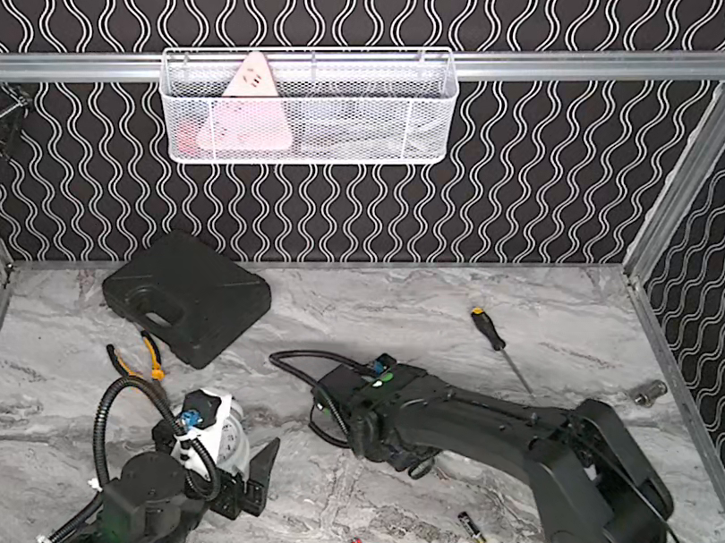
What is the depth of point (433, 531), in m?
0.919
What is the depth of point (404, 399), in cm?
68.6
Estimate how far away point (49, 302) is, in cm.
117.8
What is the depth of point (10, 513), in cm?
93.5
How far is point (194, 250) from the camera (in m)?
1.223
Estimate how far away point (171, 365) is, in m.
1.087
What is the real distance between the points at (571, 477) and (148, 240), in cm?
90.1
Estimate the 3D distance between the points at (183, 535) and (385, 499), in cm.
37.8
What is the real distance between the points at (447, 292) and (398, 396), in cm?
54.6
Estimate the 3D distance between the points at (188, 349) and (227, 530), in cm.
29.0
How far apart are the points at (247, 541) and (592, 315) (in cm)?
71.8
